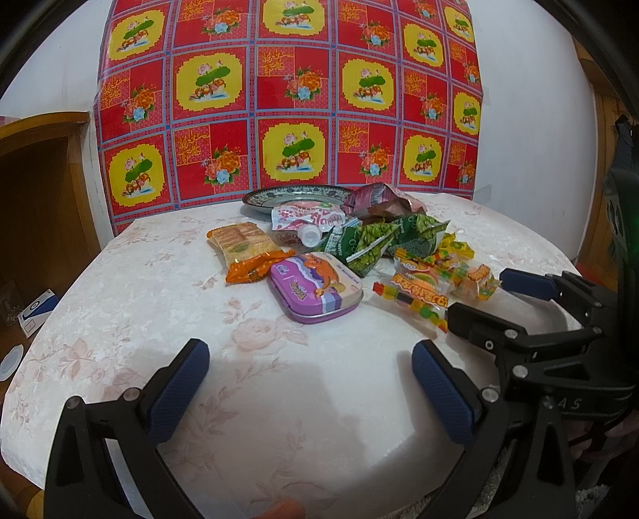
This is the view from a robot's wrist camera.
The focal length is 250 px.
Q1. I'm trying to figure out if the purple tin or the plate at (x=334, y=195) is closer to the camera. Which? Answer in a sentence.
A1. When the purple tin and the plate at (x=334, y=195) are compared by distance to the camera, the closer is the purple tin.

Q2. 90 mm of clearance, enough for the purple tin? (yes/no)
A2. Yes

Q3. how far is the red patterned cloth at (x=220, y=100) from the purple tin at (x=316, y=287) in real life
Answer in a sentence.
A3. As the crow flies, the purple tin at (x=316, y=287) to the red patterned cloth at (x=220, y=100) is 374 mm.

